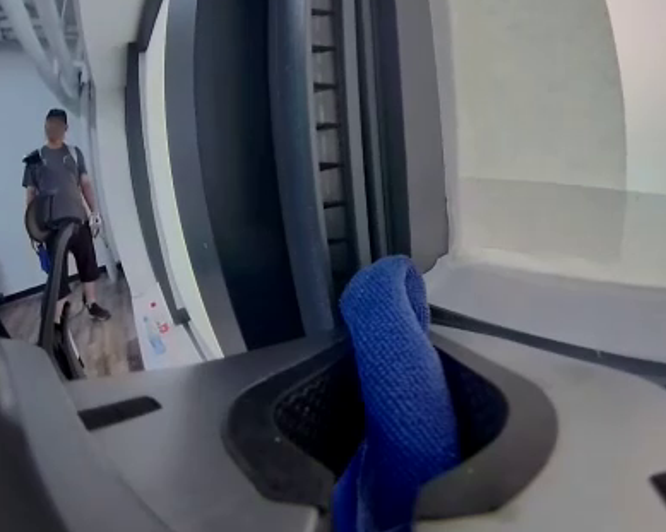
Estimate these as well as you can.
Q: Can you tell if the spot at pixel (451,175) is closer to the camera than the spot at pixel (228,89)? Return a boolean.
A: false
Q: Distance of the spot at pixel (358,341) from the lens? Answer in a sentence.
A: It's roughly 8.3 centimetres from the lens.
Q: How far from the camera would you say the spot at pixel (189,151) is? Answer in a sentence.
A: The spot at pixel (189,151) sits about 10.1 centimetres away.
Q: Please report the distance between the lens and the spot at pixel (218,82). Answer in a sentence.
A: I'd estimate 8.3 centimetres.
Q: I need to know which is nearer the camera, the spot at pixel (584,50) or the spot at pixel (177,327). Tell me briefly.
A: Going with the spot at pixel (584,50).
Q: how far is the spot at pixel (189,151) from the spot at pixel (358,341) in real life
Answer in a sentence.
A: They're about 10.1 centimetres apart.
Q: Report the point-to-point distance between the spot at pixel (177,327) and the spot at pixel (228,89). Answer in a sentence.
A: It comes to 187.1 centimetres.
